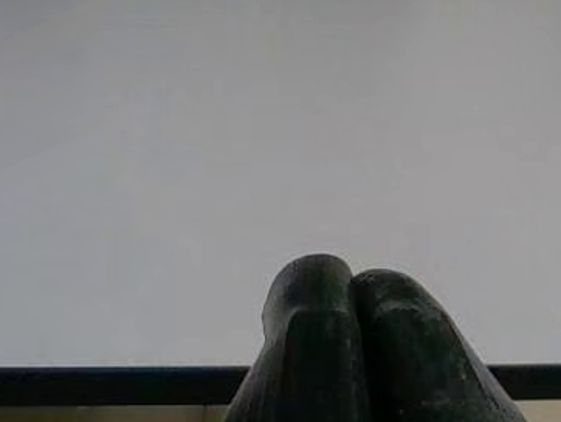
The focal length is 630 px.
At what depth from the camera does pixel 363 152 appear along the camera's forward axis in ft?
1.002

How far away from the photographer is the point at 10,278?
0.676ft

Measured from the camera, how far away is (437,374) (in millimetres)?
65

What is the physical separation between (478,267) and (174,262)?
4.33 inches

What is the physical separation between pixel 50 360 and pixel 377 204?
0.144 metres

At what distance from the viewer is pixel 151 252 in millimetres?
222

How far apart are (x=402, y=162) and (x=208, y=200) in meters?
0.100

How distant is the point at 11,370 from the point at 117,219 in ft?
0.258

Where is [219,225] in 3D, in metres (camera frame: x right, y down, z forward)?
(-0.023, 0.006, 0.239)

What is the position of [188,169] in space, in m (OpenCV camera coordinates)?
(-0.040, -0.017, 0.275)

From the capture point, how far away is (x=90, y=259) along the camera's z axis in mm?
217

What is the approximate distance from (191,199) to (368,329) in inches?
7.26

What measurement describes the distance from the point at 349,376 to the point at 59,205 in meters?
0.204

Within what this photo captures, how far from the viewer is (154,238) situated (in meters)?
0.229

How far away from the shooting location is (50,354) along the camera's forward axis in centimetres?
17.8

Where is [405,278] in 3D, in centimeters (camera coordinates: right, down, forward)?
(1.8, 1.0, 8.8)

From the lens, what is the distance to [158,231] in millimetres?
232

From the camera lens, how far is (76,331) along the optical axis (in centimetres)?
18.6
